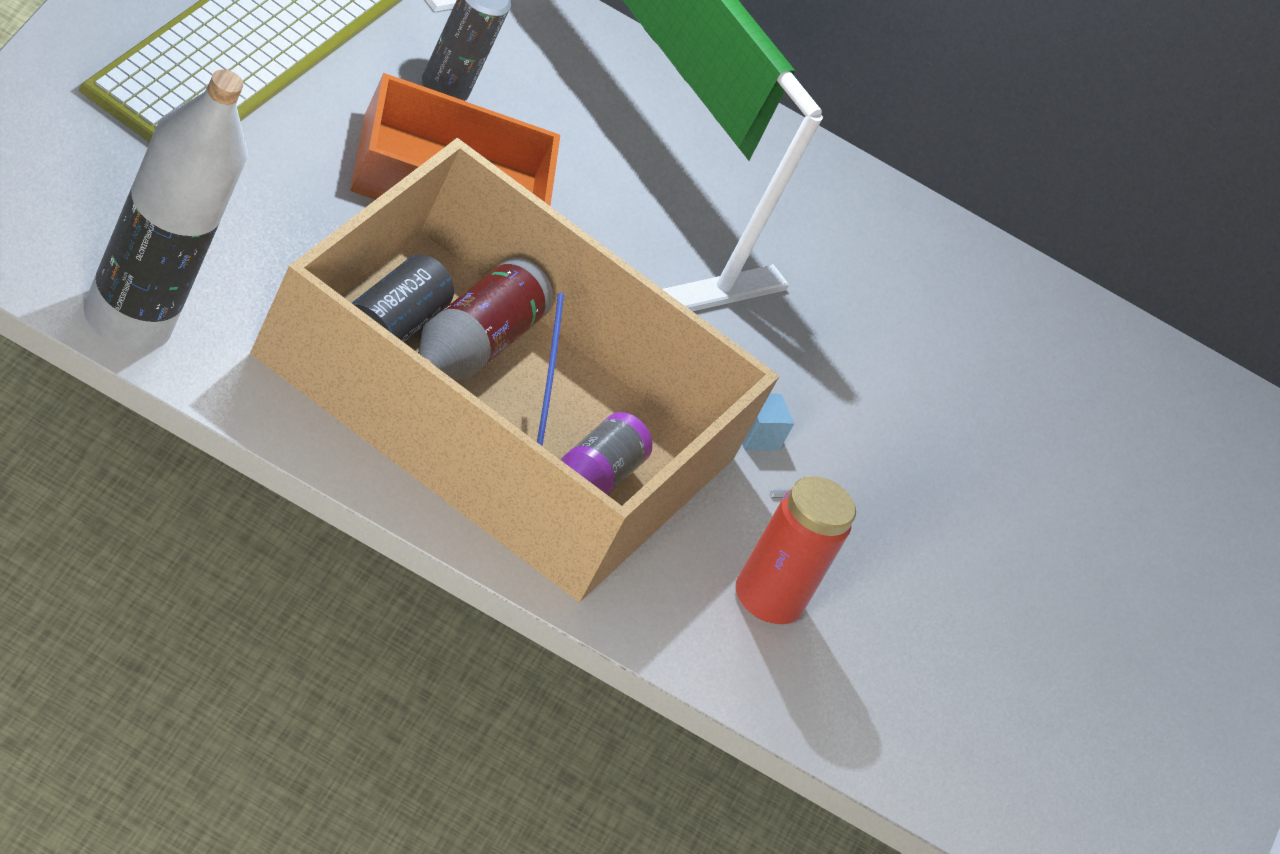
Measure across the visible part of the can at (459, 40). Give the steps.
Real size ≈ 5.1 cm
Opposite edges: (442, 32), (488, 53)
Apparent size = √((488 − 442)² + (53 − 32)²) = 51 px
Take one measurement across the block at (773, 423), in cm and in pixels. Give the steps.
Real size ≈ 5.2 cm
Opposite edges: (759, 449), (785, 403)
Apparent size = √((785 − 759)² + (449 − 403)²) = 53 px
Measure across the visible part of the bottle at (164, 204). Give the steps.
Real size ≈ 8.7 cm
Opposite edges: (130, 189), (217, 227)
Apparent size = √((217 − 130)² + (227 − 189)²) = 95 px
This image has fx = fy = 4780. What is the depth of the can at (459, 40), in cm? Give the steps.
Distance = focal length × real size ÷ apparent size = 4780 × 5.1 ÷ 51 = 478.0 cm
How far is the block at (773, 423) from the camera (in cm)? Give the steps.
Distance = focal length × real size ÷ apparent size = 4780 × 5.2 ÷ 53 = 469.0 cm
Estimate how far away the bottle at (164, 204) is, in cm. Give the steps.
Distance = focal length × real size ÷ apparent size = 4780 × 8.7 ÷ 95 = 437.7 cm
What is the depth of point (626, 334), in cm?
470.0
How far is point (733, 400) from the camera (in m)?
4.669
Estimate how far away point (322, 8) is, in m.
4.945
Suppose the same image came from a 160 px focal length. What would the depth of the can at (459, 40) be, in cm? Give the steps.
Distance = focal length × real size ÷ apparent size = 160 × 5.1 ÷ 51 = 16.0 cm
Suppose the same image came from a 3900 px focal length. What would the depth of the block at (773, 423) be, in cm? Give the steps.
Distance = focal length × real size ÷ apparent size = 3900 × 5.2 ÷ 53 = 382.6 cm
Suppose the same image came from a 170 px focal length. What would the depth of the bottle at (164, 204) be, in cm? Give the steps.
Distance = focal length × real size ÷ apparent size = 170 × 8.7 ÷ 95 = 15.6 cm
